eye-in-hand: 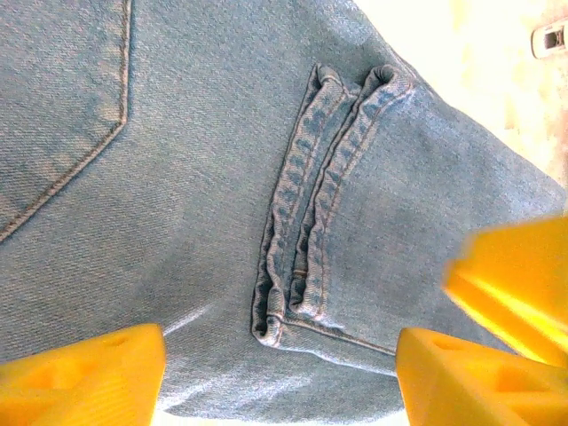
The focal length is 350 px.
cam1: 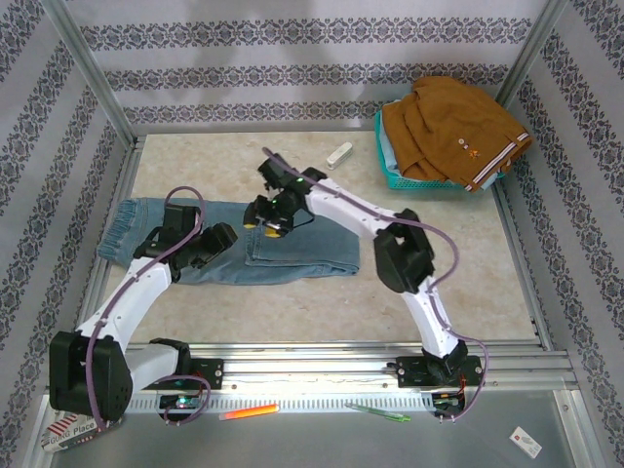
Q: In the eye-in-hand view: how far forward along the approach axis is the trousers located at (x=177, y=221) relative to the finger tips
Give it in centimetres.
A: approx. 7.6 cm
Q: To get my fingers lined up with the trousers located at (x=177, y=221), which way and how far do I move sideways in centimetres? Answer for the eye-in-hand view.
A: 4.8 cm to the left
